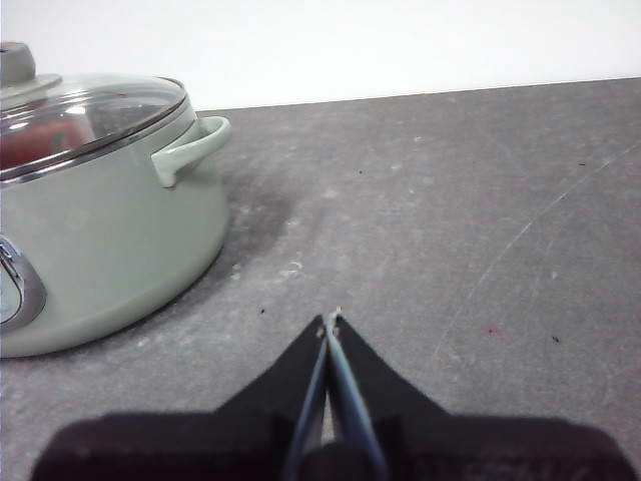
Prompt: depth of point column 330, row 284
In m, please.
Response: 0.352 m

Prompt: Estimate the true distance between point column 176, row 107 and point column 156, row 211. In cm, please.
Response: 8.1 cm

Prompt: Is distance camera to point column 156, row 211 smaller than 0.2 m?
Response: no

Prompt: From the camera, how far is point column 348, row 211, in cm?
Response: 44.5 cm

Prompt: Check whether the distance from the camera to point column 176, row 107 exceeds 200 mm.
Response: yes

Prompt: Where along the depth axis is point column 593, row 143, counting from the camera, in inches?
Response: 19.2 in

